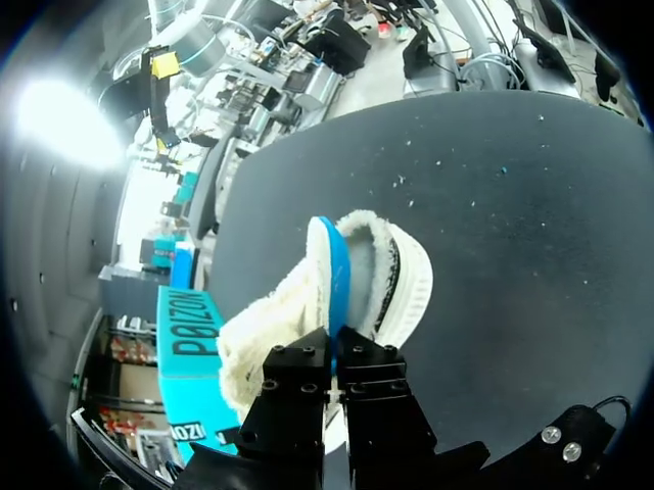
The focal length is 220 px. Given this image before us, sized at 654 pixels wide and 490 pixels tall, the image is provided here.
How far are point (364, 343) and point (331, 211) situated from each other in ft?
0.518

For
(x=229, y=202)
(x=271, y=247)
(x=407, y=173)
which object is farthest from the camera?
(x=229, y=202)

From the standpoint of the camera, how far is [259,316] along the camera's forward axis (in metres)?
0.131

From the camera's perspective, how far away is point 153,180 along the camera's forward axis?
333.0 cm

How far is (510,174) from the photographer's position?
0.103m

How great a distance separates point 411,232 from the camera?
6.11 inches

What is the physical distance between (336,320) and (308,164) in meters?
0.234

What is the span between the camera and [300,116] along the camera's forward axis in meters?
1.775

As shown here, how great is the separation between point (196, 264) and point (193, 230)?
26.5cm

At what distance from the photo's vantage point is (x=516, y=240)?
9.9 centimetres

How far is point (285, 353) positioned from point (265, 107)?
2.407m

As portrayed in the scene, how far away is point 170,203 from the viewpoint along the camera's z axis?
12.356 feet

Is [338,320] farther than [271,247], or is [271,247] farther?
[271,247]

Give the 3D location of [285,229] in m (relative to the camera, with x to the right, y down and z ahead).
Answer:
(-0.065, -0.030, 0.286)

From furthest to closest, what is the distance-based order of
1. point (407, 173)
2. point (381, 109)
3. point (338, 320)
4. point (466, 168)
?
1. point (381, 109)
2. point (407, 173)
3. point (466, 168)
4. point (338, 320)

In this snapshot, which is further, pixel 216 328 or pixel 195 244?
pixel 195 244

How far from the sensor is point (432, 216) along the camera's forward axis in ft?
0.475

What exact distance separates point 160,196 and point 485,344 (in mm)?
5431

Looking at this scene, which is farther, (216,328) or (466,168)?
(216,328)

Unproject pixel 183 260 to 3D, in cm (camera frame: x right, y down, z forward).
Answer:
(-95.4, 6.0, 113.5)

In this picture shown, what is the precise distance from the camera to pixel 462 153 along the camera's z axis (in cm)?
13.1

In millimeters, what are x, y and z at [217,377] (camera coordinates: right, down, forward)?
(-167, 180, 238)

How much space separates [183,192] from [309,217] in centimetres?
274.4
